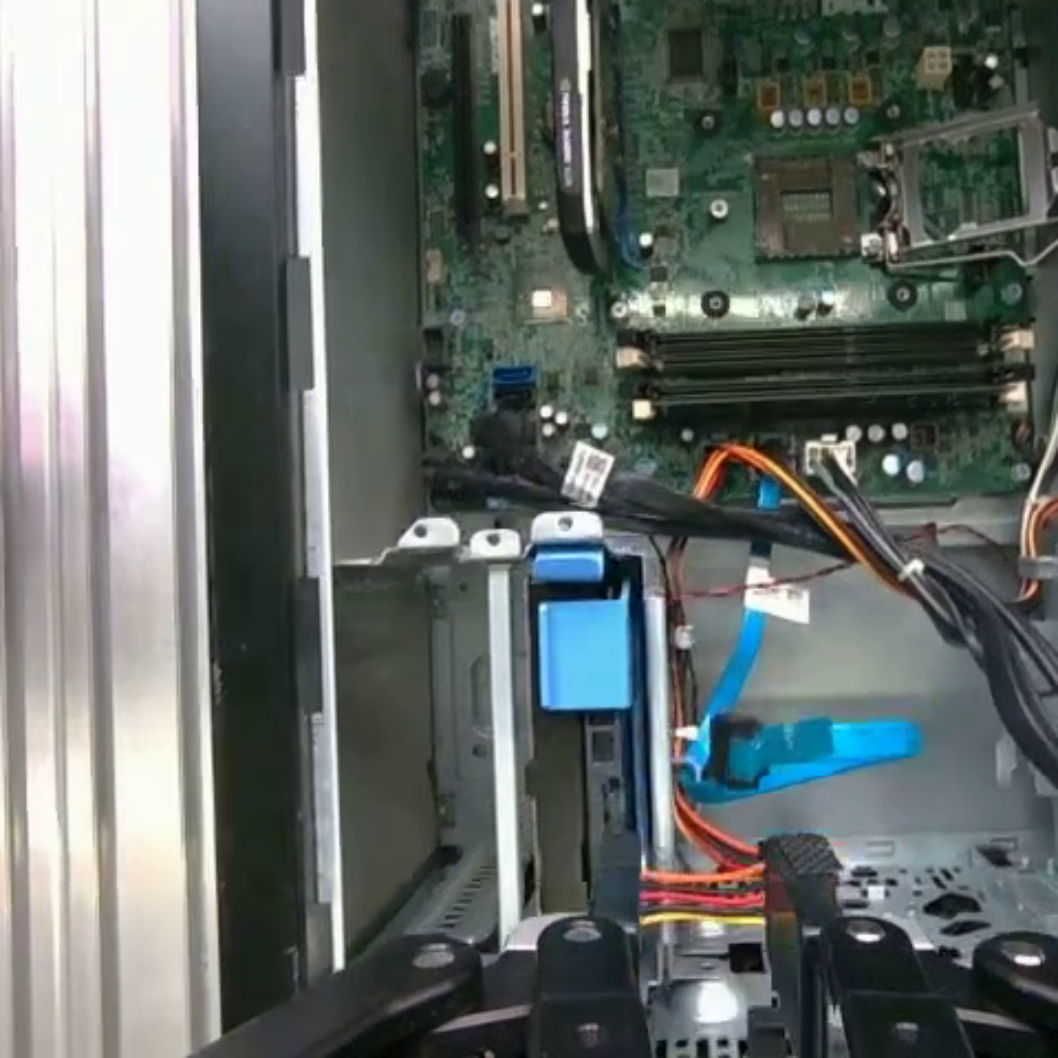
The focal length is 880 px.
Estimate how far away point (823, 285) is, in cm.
34.8
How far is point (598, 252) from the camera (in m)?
0.312
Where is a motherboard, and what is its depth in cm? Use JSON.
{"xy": [752, 221], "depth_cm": 35.3}
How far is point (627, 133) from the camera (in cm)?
35.6
